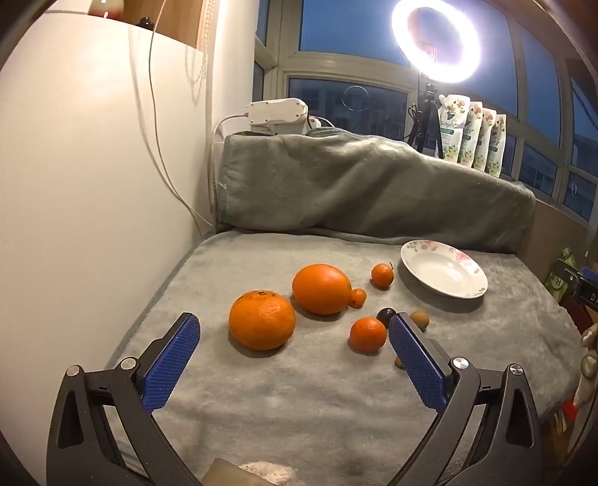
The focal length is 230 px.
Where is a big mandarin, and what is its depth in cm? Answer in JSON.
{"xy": [262, 320], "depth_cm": 21.0}
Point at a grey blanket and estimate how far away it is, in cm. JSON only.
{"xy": [284, 396], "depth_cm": 17.9}
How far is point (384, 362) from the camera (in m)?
0.21
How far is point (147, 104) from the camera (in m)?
0.21
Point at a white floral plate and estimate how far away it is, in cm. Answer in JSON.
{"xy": [467, 290], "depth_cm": 30.2}
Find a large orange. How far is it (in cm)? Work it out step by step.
Pixel: (322, 289)
Opposite edges: (292, 289), (352, 289)
Apparent size = 352 − 292 = 60 px
Real size ≈ 7.5 cm
Depth = focal length × real size ÷ apparent size = 230 × 7.5 ÷ 60 = 28.8 cm
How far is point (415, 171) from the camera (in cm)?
38.7
